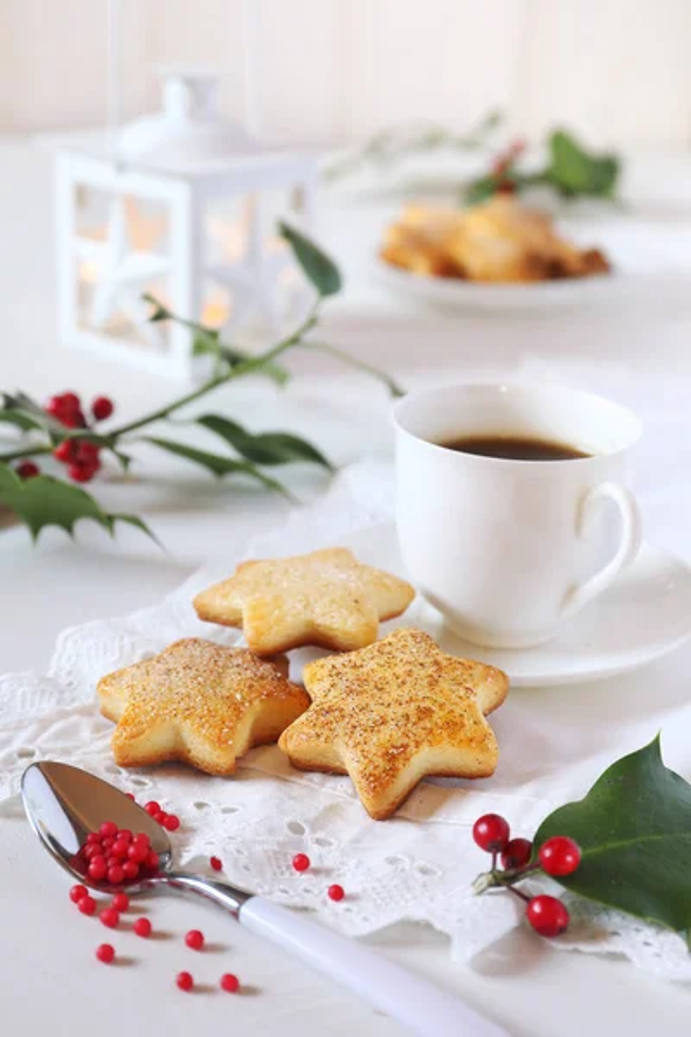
The z-distance from the camera to the sugar-dusted cookie near column 396, row 718 is 531 millimeters.
Judging by eye, the holly leaf near column 216, row 462 is 708 millimeters from the camera.
The distance from the camera to the white plate near column 510, row 292 is 941 millimeters.
The estimated depth of the spot at pixel column 285, row 400 from the camera is 829 millimeters.
The estimated depth of the white coffee cup from the camera is 577 millimeters.
